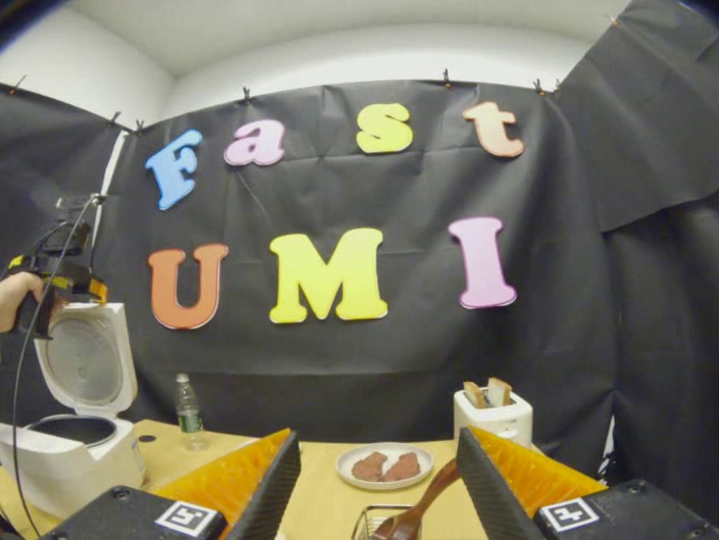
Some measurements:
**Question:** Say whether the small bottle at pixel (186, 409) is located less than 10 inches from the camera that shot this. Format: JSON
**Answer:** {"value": false}

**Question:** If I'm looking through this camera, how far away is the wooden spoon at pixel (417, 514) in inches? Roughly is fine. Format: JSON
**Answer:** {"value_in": 11}

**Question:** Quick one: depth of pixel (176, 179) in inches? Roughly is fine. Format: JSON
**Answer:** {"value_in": 45}

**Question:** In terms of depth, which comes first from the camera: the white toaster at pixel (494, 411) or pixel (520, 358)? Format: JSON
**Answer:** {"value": "white toaster at pixel (494, 411)"}

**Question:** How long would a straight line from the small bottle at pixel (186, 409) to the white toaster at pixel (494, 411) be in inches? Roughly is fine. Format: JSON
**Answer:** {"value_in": 28}

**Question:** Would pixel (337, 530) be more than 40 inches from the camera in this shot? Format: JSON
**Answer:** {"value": false}

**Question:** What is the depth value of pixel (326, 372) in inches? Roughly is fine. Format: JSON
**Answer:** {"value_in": 37}

